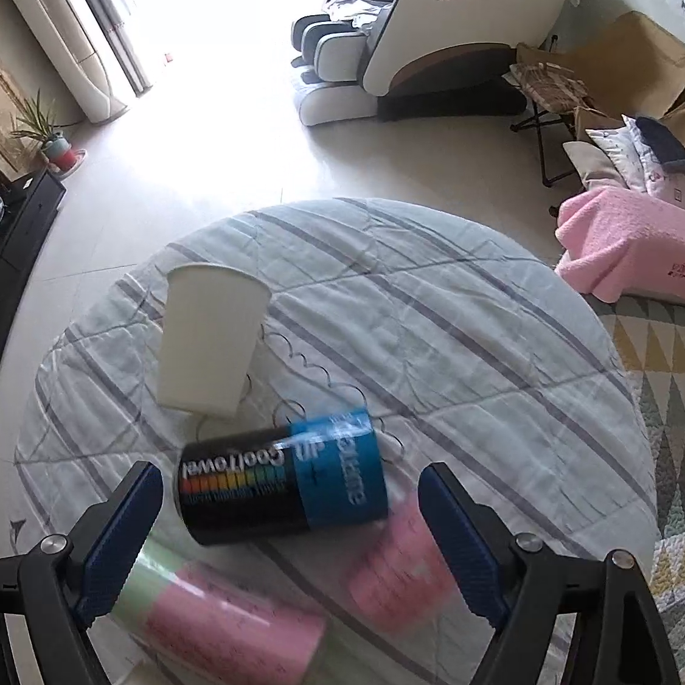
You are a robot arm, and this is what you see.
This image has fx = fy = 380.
**Question:** Hey, which is nearer the camera, the pink cup at pixel 395,572 or the round table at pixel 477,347?
(A) the pink cup
(B) the round table
**Answer:** A

**Question:** Estimate the true distance between the pink cup at pixel 395,572 and the white paper cup at pixel 209,341.
(A) 10.3 centimeters
(B) 16.7 centimeters
**Answer:** B

**Question:** Could you work out the distance between the green cap at pixel 216,615 and the round table?
(A) 23.6 centimeters
(B) 12.1 centimeters
**Answer:** A

